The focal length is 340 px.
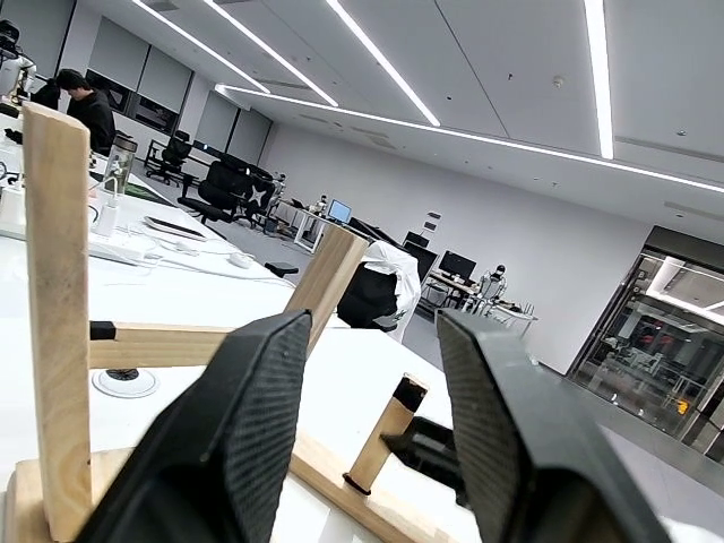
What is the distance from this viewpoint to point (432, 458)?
0.861ft

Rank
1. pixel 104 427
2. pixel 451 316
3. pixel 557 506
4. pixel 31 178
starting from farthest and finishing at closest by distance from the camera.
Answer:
pixel 104 427, pixel 31 178, pixel 451 316, pixel 557 506

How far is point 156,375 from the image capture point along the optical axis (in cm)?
38.2

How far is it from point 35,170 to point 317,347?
52.3 cm

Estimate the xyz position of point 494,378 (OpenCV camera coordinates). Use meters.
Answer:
(0.023, 0.015, 0.062)

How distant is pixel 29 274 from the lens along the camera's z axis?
0.470 ft

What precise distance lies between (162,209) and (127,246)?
24.23 inches

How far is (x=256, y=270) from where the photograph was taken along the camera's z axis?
98.2 centimetres

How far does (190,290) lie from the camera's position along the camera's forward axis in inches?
25.86

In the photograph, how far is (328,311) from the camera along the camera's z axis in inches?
10.30

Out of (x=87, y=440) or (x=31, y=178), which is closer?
(x=31, y=178)

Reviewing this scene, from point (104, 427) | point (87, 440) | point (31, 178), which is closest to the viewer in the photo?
point (31, 178)

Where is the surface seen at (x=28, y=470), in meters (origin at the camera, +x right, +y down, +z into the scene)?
(-0.210, 0.107, 0.207)

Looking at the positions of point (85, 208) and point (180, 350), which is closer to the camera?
point (85, 208)

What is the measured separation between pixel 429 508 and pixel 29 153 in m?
0.419

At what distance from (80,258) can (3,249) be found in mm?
553

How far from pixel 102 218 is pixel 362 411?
604mm

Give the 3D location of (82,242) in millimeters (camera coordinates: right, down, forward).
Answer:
(-125, -23, 149)

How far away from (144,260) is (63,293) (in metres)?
0.638

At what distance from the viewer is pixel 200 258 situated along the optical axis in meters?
0.867

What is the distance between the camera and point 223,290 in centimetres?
73.0

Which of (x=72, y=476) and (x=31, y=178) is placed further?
(x=72, y=476)

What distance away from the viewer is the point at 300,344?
0.089 m
